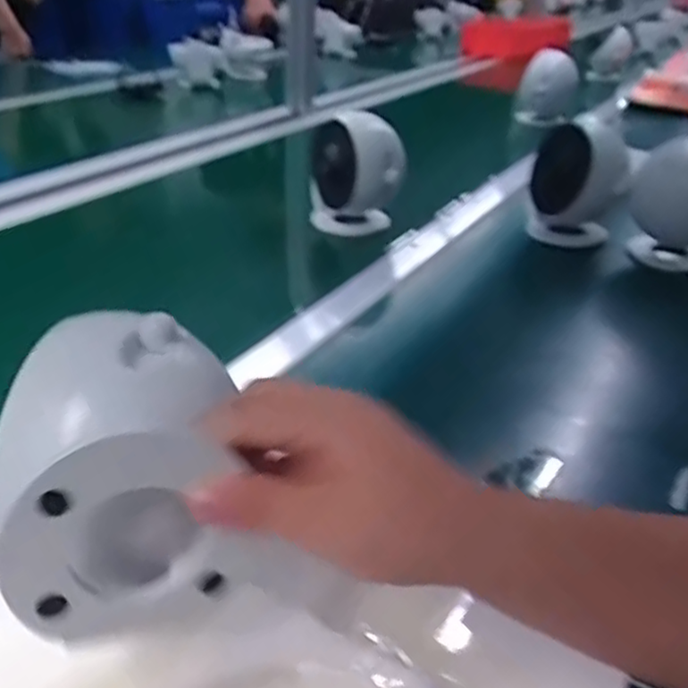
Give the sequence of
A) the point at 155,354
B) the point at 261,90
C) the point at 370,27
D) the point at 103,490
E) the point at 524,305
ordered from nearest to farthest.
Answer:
the point at 103,490, the point at 155,354, the point at 524,305, the point at 261,90, the point at 370,27

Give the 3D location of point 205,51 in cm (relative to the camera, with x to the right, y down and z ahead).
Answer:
(-28.8, -61.0, 147.9)

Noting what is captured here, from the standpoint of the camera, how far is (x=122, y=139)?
205.5cm

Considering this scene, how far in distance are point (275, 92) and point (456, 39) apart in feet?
3.13

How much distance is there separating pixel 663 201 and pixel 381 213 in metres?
0.31

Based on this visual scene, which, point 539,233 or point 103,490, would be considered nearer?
point 103,490

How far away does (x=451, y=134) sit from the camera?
1302 mm

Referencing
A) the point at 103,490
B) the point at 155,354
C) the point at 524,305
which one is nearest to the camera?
the point at 103,490

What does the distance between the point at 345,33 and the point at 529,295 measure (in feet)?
4.46

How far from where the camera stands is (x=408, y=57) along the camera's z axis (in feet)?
7.97

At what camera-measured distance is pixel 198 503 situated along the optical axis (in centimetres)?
25.8

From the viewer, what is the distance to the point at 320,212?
2.821ft

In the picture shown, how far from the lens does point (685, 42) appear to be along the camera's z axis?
2040 millimetres

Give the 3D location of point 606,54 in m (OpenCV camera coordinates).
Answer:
(0.615, -0.680, 1.665)

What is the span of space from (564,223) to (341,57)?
48.12 inches

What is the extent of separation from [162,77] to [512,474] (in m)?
1.30

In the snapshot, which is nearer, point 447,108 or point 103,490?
point 103,490

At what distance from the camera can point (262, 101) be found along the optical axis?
1603mm

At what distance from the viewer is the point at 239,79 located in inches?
62.12

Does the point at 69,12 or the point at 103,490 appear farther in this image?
the point at 69,12

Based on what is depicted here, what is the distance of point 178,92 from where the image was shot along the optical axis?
4.829 feet

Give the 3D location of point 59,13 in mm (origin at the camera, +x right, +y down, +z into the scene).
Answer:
(-827, -959, 2062)

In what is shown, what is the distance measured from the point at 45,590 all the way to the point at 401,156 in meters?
0.64
